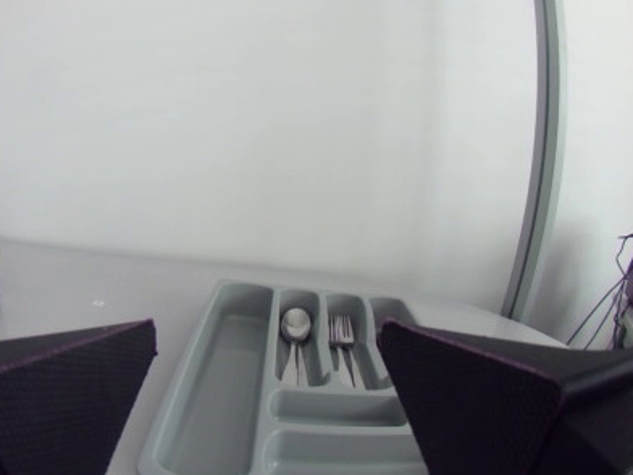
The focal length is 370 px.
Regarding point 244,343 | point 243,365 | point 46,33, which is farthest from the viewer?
point 46,33

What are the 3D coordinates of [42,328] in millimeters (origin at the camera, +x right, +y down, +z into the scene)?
(-365, 127, 385)

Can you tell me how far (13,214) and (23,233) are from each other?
5.8 centimetres

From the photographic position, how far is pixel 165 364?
38.8cm

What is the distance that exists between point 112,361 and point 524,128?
103.1 centimetres

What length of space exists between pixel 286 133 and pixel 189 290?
0.38 meters

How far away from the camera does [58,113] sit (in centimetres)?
65.8

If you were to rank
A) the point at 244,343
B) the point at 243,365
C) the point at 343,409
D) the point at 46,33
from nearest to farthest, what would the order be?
the point at 343,409
the point at 243,365
the point at 244,343
the point at 46,33

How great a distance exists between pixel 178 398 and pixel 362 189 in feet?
2.05

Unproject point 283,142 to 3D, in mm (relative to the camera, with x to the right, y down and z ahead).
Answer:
(-68, -201, 761)

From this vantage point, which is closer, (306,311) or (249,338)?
(249,338)

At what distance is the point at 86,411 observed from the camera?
0.185 feet

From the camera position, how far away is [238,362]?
16.44 inches

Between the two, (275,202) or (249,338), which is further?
(275,202)

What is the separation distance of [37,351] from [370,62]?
2.717ft

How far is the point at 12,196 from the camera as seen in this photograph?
67.7 cm

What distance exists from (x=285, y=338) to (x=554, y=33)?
76.3 cm

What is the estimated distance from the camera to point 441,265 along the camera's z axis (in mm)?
888

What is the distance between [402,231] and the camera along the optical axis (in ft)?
2.79

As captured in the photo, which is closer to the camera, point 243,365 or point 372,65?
point 243,365

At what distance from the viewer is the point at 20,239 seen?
2.310 ft

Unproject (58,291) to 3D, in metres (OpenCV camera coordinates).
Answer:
(-0.427, 0.093, 0.501)

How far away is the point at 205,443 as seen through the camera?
27.7 cm
